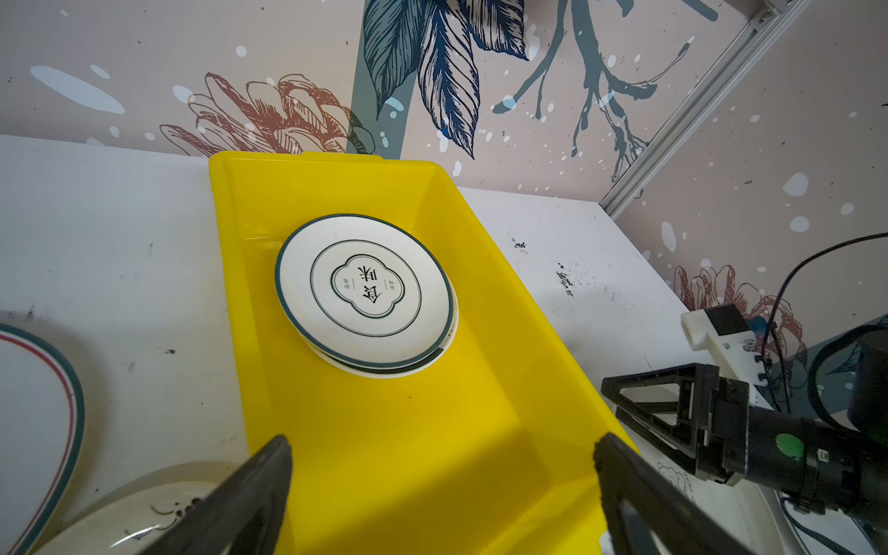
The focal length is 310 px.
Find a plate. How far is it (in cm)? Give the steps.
Pixel: (365, 295)
Edge pixels: (278, 255), (449, 328)
Span in pixels = sqrt((449 - 278)**2 + (328 - 255)**2) = 186 px
Actual span ~ 17.7 cm
Distance from the camera = focal length * actual span / span in pixels = 310 * 17.7 / 186 = 29.5 cm
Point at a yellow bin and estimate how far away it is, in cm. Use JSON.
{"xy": [442, 461], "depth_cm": 27.2}
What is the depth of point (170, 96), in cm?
35.9
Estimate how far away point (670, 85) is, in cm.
59.6
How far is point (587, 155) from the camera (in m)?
0.664
